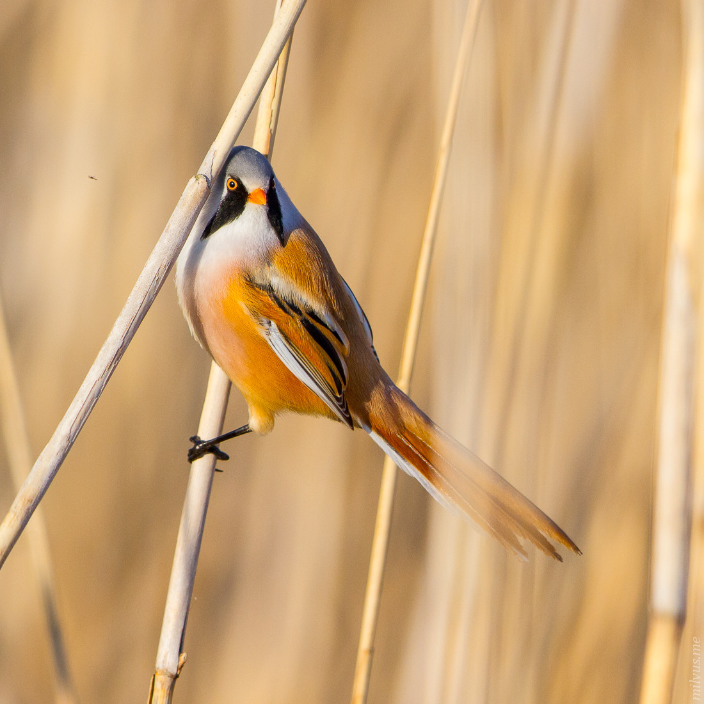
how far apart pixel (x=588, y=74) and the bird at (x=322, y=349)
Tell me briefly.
The real-world distance between pixel (x=588, y=74) and the bird at (x=322, y=349) is approximately 113 mm.

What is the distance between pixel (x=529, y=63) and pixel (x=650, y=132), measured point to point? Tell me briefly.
The 3D distance between pixel (x=529, y=63) and pixel (x=650, y=132) comes to 54 mm.

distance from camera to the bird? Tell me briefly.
The bird appears at a camera distance of 262 mm.

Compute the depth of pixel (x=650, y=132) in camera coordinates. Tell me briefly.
Pixel (x=650, y=132) sits 324 mm from the camera.

